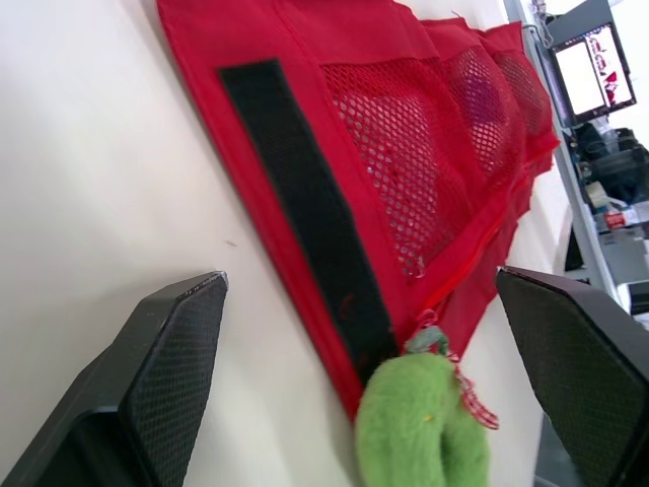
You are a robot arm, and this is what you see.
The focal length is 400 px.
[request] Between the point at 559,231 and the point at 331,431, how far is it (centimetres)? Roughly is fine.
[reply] 40 cm
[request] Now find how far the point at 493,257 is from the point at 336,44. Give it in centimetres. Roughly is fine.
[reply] 14 cm
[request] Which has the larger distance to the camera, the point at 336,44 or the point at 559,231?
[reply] the point at 559,231
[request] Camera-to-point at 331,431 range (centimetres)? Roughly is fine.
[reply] 11 cm
